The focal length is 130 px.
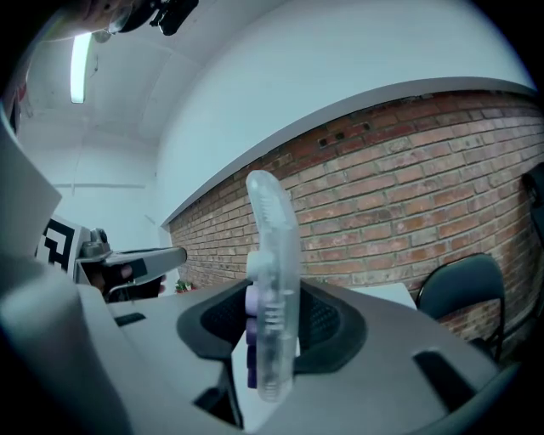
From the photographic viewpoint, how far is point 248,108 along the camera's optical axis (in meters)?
0.512

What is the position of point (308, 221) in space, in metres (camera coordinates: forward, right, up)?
(0.533, 0.152, -0.024)

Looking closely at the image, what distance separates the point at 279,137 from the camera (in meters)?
0.477

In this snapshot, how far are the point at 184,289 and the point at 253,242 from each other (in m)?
1.234

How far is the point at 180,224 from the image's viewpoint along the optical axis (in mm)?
1375

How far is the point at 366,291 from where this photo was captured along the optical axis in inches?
14.82

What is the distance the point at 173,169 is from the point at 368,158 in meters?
1.586

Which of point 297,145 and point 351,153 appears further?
point 297,145

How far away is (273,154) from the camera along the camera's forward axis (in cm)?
61.1

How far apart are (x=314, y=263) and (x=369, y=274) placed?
228 mm

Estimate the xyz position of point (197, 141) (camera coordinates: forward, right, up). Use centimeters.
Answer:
(79.5, -55.3, 55.0)

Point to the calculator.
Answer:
(274, 254)

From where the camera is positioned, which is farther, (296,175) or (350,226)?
(296,175)

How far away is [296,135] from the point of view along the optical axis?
1.598 ft

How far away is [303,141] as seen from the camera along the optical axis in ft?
1.716

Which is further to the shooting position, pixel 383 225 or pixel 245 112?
pixel 245 112

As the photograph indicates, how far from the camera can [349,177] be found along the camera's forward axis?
0.433m

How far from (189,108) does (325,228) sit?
63.66 inches
